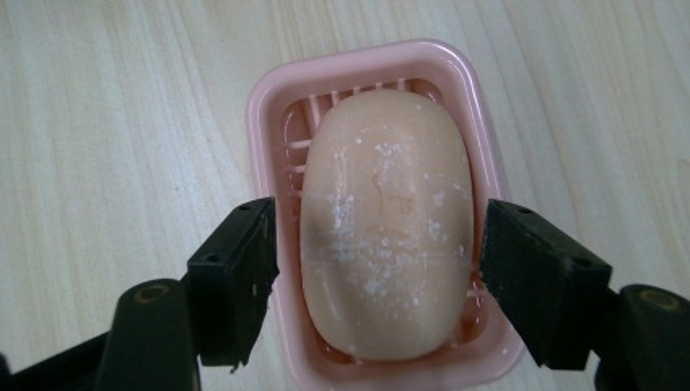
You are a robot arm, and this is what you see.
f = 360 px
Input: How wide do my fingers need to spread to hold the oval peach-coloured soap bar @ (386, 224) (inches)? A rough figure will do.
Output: 2 inches
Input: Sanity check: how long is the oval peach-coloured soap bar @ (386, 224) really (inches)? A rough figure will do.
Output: 4 inches
